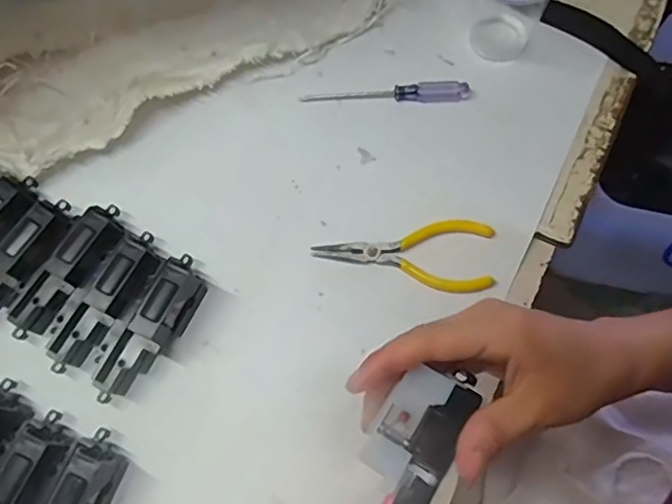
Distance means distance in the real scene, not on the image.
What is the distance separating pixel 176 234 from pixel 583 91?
1.075 ft

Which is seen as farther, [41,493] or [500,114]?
[500,114]

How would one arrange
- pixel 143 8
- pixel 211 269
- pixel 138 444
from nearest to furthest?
pixel 138 444, pixel 211 269, pixel 143 8

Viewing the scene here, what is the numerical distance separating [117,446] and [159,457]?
0.03 metres

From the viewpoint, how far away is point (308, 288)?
0.40 m

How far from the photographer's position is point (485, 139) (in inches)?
16.35

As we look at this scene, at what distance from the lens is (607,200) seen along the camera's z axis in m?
0.73

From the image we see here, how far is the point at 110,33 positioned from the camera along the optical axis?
0.45 metres

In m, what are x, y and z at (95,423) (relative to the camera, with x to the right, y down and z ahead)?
(-0.160, 0.114, 0.378)

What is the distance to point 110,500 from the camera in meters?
0.35

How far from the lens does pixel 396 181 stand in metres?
0.41

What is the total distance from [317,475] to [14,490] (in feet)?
0.58

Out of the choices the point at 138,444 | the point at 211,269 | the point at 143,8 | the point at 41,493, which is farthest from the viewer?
the point at 143,8

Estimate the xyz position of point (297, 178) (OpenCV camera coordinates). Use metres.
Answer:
(-0.029, -0.056, 0.426)

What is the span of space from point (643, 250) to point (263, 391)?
26.32 inches

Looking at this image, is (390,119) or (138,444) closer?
(138,444)

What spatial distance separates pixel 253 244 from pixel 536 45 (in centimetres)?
27.2

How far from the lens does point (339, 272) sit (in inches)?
15.72

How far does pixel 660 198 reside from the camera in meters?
1.11

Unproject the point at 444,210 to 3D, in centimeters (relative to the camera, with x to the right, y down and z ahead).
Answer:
(7.9, -3.0, 40.1)

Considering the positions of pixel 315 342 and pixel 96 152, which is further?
pixel 96 152

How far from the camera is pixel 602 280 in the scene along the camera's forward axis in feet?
3.49

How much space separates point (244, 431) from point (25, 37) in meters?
0.37
